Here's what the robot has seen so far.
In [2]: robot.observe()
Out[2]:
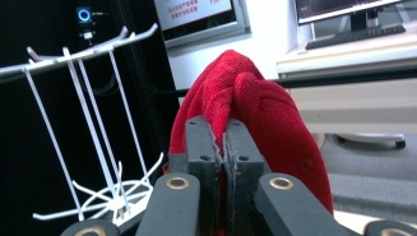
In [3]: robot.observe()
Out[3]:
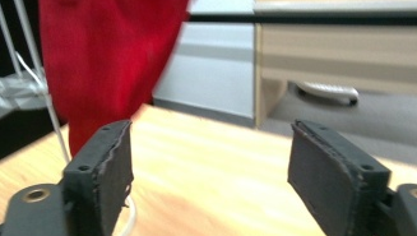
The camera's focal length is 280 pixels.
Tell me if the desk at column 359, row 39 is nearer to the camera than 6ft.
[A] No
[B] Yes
B
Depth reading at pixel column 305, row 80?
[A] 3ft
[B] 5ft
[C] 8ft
B
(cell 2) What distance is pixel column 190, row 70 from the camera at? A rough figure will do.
6ft.
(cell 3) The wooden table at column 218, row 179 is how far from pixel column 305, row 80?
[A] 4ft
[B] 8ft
A
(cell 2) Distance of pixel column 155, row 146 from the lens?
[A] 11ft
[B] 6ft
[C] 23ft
B
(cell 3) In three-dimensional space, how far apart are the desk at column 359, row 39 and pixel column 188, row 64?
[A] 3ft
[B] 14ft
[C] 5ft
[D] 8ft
A
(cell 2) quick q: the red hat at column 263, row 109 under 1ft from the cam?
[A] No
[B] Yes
B
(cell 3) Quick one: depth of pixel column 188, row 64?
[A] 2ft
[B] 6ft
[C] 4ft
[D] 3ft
B
